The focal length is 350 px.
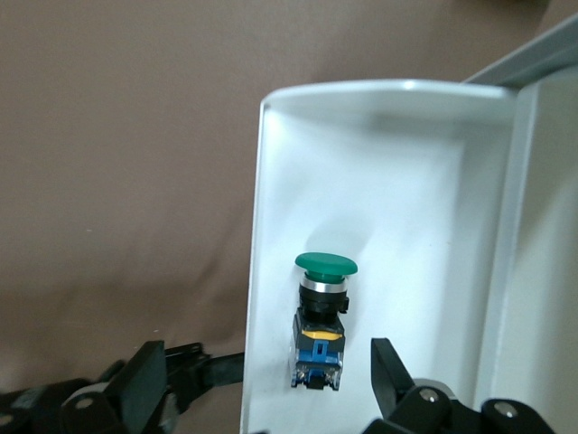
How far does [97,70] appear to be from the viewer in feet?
0.969

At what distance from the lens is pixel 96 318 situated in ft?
1.045

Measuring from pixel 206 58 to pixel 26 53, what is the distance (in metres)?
0.150

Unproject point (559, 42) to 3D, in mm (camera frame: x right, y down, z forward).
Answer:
(107, -70, 138)

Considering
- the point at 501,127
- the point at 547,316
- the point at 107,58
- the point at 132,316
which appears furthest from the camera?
the point at 132,316

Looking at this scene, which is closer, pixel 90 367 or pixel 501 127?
pixel 501 127

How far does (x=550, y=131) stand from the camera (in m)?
0.155

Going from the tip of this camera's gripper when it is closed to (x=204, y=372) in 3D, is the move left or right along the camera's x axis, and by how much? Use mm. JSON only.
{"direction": "left", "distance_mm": 59}

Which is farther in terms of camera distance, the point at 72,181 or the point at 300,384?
the point at 72,181

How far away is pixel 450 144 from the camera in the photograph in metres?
0.229

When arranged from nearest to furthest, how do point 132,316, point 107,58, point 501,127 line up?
point 501,127, point 107,58, point 132,316

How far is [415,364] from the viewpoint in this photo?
24.5 centimetres

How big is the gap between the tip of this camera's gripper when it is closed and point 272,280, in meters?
0.072

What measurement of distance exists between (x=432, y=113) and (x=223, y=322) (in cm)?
24.6

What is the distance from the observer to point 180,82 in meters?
0.300

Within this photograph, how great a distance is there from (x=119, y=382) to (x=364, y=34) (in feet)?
1.011

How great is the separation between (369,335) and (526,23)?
301mm

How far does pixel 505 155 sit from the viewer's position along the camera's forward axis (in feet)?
0.740

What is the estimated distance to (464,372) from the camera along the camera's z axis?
244mm

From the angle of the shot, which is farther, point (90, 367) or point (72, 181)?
point (90, 367)

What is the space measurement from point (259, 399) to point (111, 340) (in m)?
0.166

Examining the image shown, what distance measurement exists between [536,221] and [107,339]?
344 mm

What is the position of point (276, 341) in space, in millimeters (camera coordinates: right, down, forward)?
(-10, 84, 238)

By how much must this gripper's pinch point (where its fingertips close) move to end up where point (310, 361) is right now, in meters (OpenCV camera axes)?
(0.022, 0.024, 0.042)

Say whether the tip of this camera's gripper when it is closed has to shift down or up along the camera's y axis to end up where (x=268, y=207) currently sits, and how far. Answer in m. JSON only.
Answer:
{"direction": "up", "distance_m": 0.067}

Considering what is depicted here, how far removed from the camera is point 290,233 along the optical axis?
0.758ft

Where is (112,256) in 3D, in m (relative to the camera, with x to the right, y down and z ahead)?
(-0.161, 0.034, 0.312)
